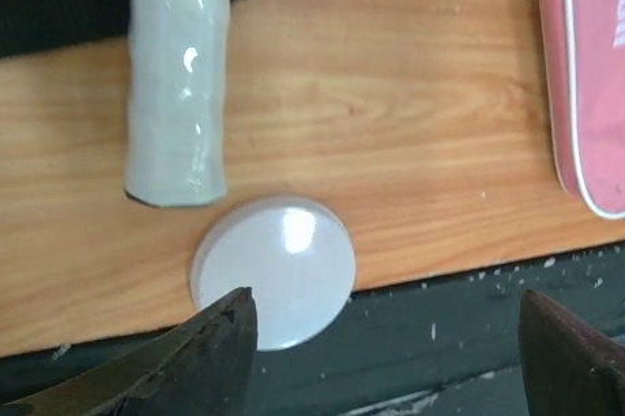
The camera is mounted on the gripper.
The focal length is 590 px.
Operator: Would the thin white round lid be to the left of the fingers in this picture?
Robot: yes
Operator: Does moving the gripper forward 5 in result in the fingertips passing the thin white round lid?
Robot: yes
